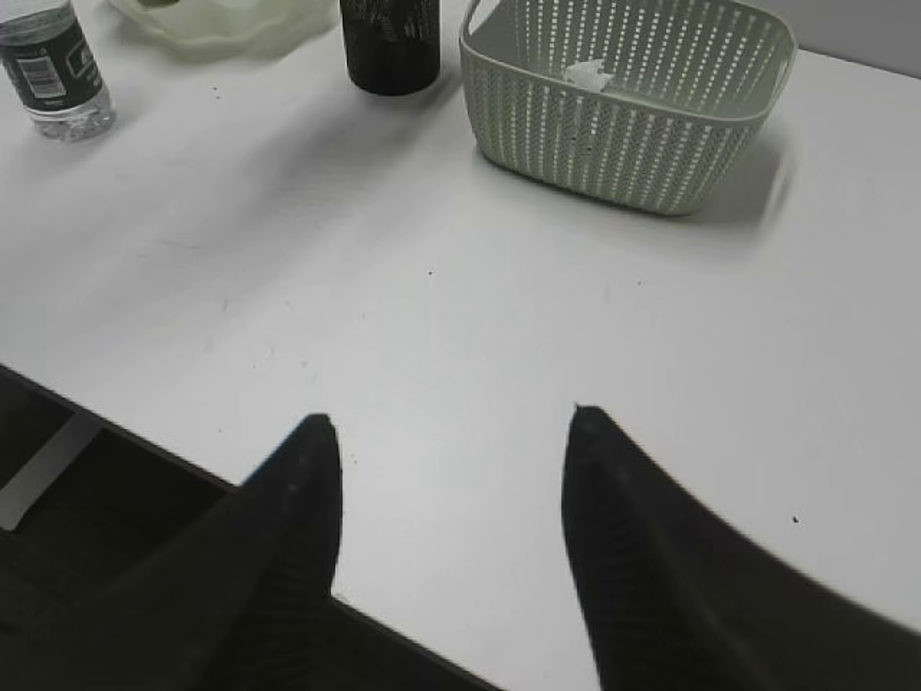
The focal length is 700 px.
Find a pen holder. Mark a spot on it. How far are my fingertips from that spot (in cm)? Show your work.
Where the fingertips would meet: at (456, 466), depth ≈ 12.1 cm
Pen holder: at (390, 42), depth ≈ 54.0 cm
Ahead = object depth − fingertip depth = 54.0 − 12.1 = 41.9 cm
Right of the fingertips ≈ -5.4 cm
Down from the fingertips ≈ -23.6 cm
Distance = √(ahead² + right² + down²) = √(41.9² + (-5.4)² + (-23.6)²) = 48.4 cm
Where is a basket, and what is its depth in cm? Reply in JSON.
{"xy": [632, 136], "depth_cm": 43.2}
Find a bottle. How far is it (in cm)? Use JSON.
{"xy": [51, 65], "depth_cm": 47.7}
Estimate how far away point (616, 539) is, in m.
0.093
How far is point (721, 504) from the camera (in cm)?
35.3
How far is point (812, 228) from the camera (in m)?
0.478
